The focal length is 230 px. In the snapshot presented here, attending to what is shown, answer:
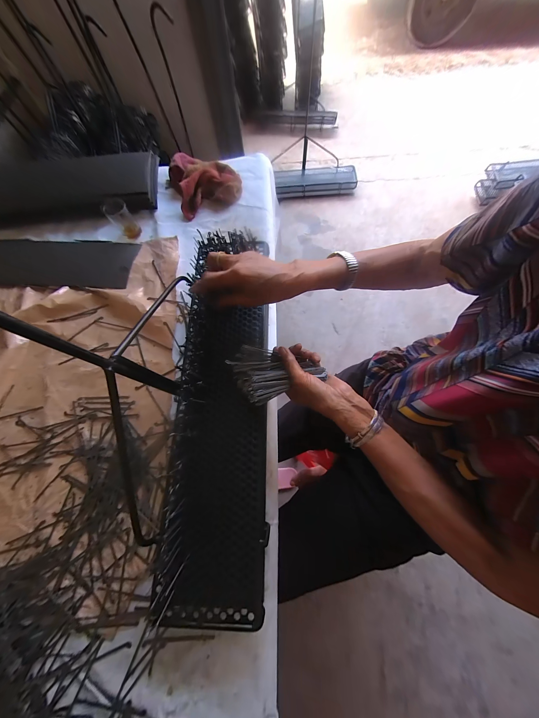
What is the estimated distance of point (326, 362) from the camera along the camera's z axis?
1.20 m

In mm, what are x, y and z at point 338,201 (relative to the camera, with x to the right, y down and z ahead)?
(449, -1026, 1490)

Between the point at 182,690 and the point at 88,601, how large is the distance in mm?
189

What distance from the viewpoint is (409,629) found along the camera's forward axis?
0.79 meters

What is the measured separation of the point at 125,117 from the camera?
0.82 m

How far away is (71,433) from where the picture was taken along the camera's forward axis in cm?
45.5

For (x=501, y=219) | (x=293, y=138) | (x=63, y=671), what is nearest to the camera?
(x=501, y=219)

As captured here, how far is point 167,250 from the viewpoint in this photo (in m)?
0.57

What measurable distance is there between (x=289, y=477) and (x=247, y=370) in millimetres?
730

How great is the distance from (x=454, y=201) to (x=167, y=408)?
2092 mm

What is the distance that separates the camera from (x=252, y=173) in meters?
0.68

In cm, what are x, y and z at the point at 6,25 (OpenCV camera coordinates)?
(-74.6, -94.6, 64.8)

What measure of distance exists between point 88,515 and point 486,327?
2.156 feet

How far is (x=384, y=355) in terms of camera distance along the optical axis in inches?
17.33

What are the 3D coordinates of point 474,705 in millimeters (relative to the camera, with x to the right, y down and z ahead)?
(650, 1100, 725)

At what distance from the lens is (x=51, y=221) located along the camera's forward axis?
0.66 meters

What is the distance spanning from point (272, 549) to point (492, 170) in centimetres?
211.0

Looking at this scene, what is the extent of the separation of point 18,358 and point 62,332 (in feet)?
0.33

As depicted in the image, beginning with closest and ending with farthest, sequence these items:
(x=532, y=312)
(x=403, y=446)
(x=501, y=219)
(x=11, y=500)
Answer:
(x=532, y=312) < (x=501, y=219) < (x=403, y=446) < (x=11, y=500)

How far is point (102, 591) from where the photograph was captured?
367mm

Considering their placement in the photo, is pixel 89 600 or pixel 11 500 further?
pixel 11 500

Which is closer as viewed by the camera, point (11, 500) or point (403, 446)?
point (403, 446)
